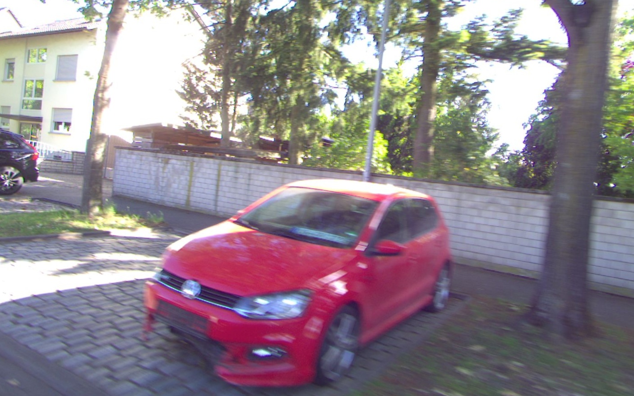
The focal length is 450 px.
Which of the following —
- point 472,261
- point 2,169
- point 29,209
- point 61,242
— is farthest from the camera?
point 2,169

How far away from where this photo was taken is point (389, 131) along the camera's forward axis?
2127 cm

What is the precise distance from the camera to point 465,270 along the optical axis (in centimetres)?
759

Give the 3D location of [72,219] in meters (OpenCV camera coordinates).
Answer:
(-4.58, 0.38, 8.56)

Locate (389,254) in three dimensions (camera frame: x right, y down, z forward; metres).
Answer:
(0.62, 0.46, 3.76)

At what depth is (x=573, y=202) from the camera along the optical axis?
4200 mm

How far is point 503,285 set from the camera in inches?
265

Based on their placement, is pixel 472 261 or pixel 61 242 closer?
pixel 61 242

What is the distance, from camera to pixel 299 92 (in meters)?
10.0

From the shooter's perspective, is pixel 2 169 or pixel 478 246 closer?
pixel 478 246

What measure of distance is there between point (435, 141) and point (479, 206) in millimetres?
1409

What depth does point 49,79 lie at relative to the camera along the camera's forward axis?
25289 mm

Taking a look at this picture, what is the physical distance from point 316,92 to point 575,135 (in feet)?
20.7

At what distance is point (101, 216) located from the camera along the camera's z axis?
8975 mm

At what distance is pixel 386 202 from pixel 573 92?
2085 millimetres

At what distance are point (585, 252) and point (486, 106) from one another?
14.6 feet

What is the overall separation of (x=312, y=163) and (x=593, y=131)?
6257 millimetres

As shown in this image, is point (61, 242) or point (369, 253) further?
point (61, 242)

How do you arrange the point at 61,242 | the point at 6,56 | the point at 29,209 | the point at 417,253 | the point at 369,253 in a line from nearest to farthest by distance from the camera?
the point at 369,253 < the point at 417,253 < the point at 61,242 < the point at 29,209 < the point at 6,56

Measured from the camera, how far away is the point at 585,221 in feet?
13.7

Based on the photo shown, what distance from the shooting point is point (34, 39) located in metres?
26.4

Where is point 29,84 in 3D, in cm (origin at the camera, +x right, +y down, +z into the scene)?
(-1715, -655, 2720)

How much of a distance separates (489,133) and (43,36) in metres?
25.9
